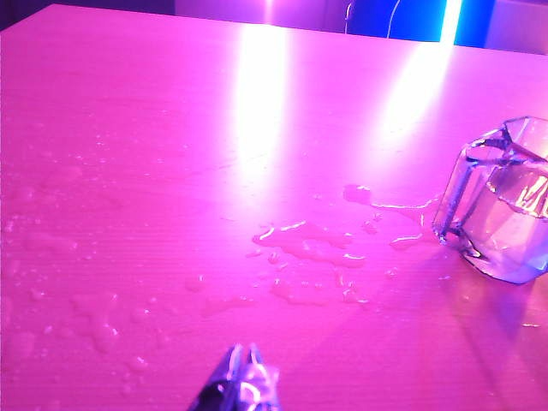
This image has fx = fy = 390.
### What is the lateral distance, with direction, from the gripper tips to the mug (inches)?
Right: 6.1 in.

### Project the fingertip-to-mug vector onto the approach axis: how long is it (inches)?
6.8 in.

